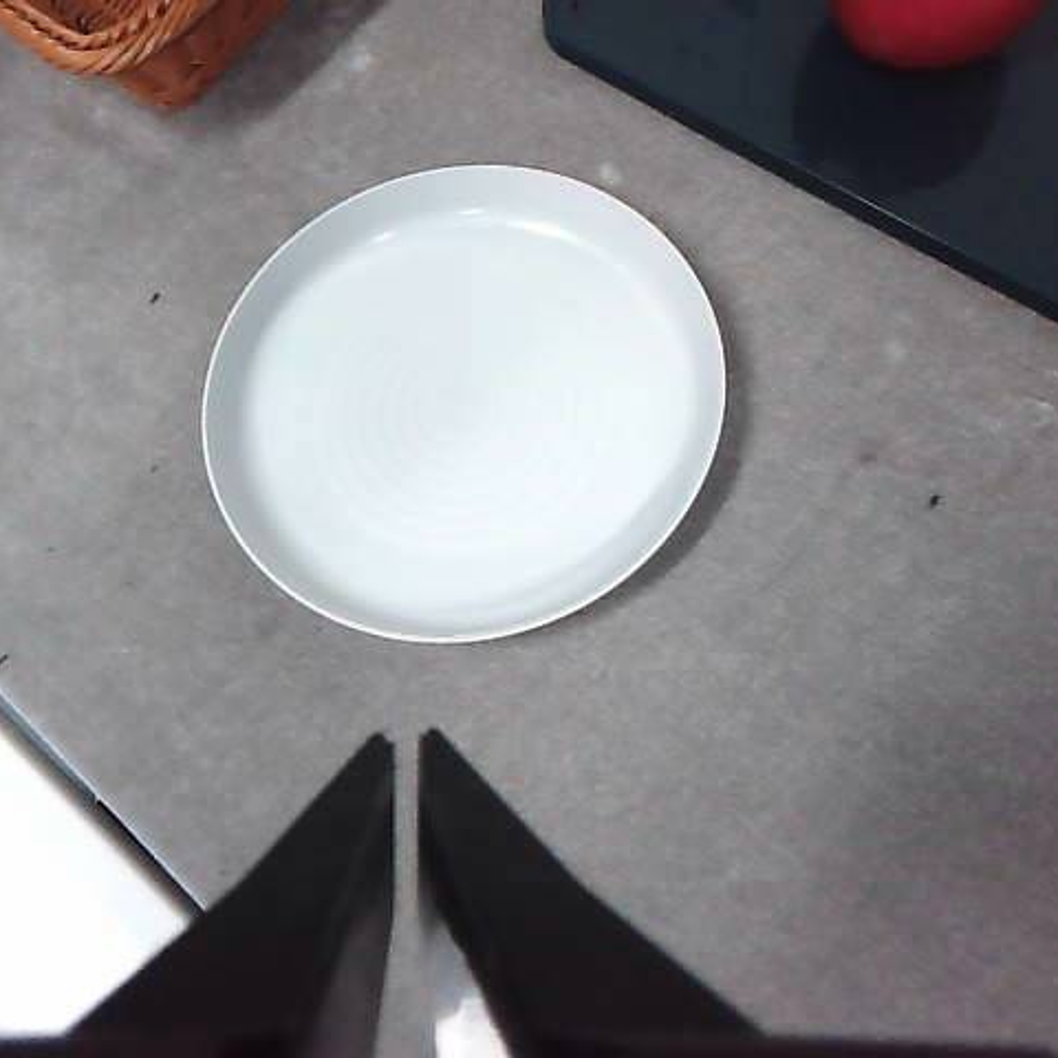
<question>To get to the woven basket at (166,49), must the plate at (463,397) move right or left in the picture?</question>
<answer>Left</answer>
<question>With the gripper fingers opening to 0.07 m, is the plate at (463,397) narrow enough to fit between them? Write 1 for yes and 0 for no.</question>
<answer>0</answer>
